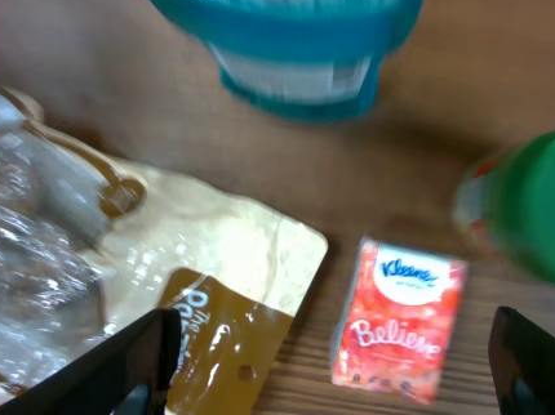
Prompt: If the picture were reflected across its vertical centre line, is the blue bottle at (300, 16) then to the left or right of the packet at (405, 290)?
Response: right

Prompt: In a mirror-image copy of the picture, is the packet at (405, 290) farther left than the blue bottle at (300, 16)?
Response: yes

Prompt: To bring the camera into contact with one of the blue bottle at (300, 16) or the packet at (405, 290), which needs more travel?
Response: the packet

